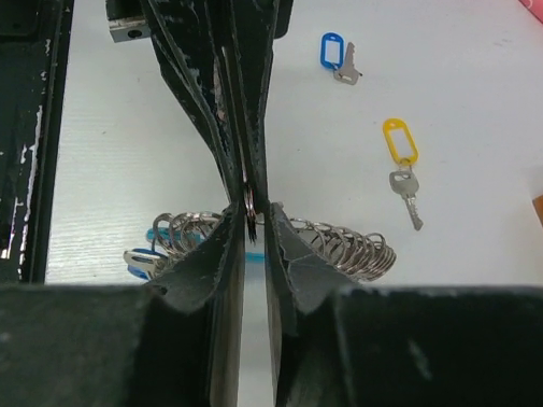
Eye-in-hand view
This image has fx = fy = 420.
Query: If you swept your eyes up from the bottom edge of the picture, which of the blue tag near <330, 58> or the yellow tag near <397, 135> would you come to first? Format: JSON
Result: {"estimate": "the yellow tag"}
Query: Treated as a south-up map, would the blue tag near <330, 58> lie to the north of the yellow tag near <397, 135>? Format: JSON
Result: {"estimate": "no"}
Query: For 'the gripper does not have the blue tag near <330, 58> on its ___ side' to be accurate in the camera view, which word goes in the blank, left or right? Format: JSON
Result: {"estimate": "left"}
